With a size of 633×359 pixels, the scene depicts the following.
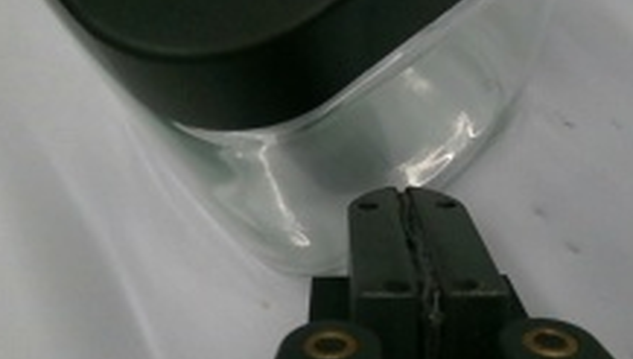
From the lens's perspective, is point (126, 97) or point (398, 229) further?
point (126, 97)

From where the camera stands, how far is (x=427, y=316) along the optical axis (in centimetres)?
7.6

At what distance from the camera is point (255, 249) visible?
5.59 inches

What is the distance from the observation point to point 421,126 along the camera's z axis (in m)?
0.146

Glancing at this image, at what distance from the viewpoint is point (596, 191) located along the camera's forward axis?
0.138 metres

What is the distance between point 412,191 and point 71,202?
8.8 centimetres

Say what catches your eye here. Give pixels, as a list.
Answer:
- glass jar [371, 124]

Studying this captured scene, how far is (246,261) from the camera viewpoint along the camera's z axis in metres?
0.141

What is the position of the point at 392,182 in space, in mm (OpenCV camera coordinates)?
(16, 1, 135)

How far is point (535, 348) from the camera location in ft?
0.222

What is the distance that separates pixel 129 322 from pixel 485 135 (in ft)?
0.295

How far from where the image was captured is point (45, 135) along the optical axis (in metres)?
0.159

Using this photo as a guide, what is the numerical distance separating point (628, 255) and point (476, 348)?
7.5 cm

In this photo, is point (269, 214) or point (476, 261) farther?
point (269, 214)

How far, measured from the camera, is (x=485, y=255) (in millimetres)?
82

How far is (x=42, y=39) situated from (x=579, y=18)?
13.8 centimetres

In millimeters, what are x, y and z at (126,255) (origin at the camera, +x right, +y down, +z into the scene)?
(-43, 17, 145)

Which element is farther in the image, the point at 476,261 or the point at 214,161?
the point at 214,161
